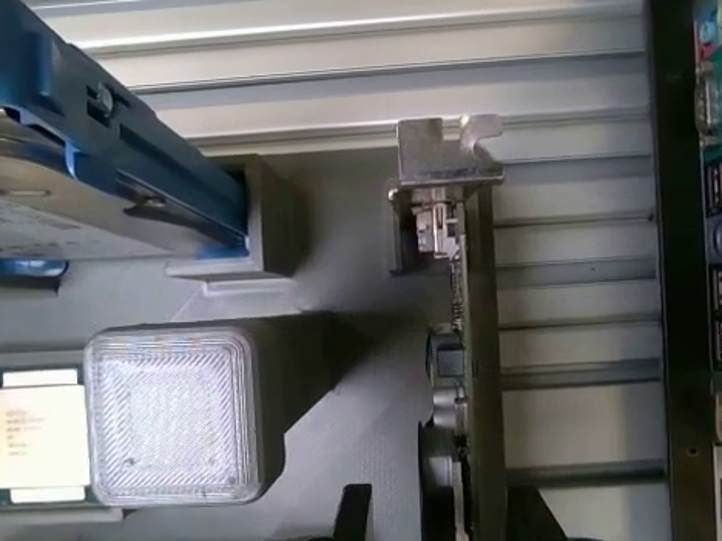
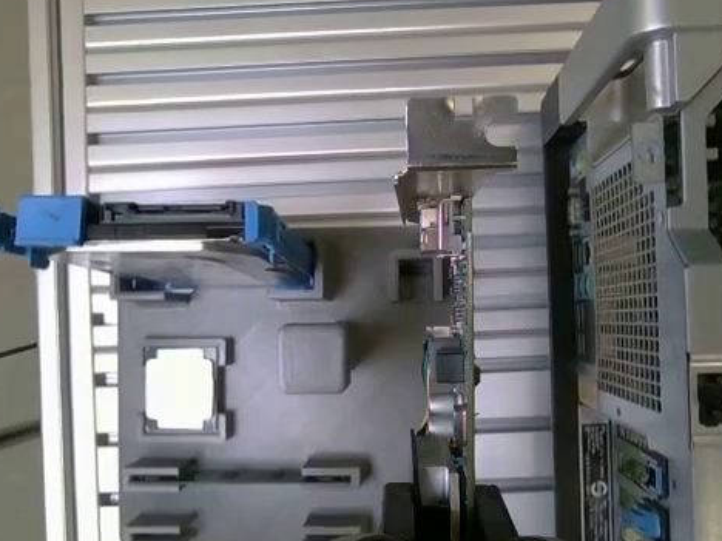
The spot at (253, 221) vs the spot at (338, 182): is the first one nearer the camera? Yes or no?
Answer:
yes
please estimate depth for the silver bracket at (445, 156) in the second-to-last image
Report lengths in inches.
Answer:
4.5 in
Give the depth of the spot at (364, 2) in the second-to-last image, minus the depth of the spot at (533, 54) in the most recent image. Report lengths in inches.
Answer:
-6.1 in
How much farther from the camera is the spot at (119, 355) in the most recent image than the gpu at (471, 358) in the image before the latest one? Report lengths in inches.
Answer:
9.8 in
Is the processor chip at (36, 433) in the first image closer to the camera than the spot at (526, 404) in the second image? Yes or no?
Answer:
yes
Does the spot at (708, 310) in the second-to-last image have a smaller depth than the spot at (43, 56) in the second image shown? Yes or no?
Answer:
yes
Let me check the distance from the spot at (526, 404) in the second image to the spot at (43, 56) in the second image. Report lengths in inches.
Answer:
15.5 in
